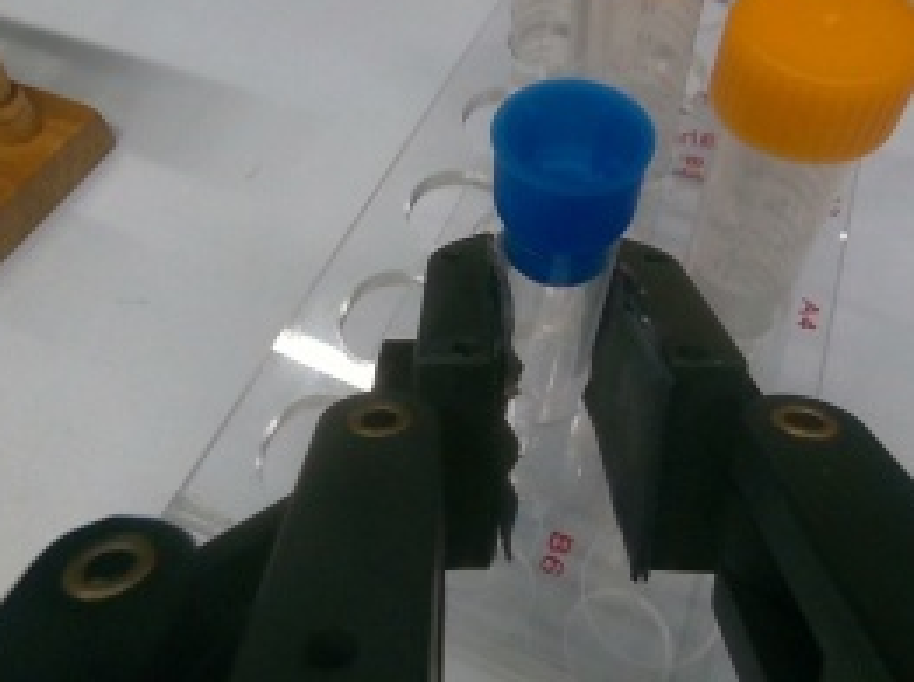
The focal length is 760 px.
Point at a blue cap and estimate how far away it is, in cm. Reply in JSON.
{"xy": [572, 131], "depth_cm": 6.5}
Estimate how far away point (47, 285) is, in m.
0.21
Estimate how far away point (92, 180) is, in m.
0.24
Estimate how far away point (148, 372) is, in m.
0.20
